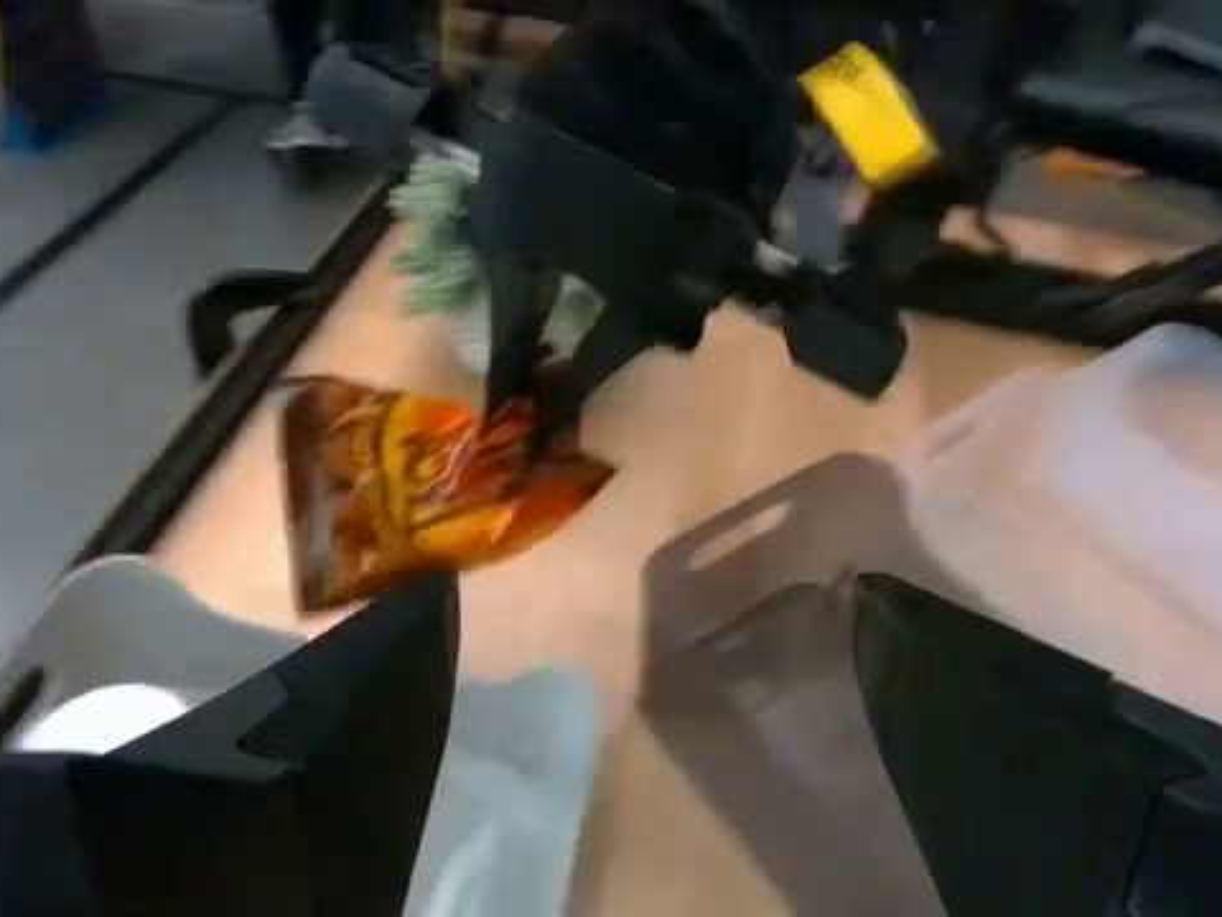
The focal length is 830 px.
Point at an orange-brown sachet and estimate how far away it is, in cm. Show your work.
Location: (418, 497)
Opposite edges: (289, 497), (611, 469)
Size in pixels = sqrt((611 - 289)**2 + (497 - 469)**2) = 323 px
True size ~ 10.8 cm
Distance from the camera = focal length * true size / size in pixels = 830 * 10.8 / 323 = 27.8 cm
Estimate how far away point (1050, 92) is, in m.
0.754
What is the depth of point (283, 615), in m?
0.378
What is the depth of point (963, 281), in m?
0.601
